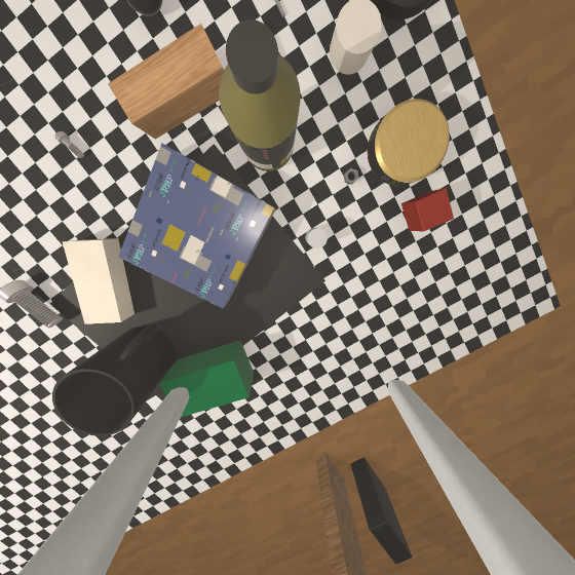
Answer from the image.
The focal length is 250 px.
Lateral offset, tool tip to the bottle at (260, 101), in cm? left by 1.7
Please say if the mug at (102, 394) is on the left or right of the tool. left
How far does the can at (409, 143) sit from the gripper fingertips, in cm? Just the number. 30.0
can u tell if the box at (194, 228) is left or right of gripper left
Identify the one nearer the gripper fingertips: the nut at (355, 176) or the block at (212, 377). block
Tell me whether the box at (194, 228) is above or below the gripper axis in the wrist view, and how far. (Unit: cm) up by 5.2
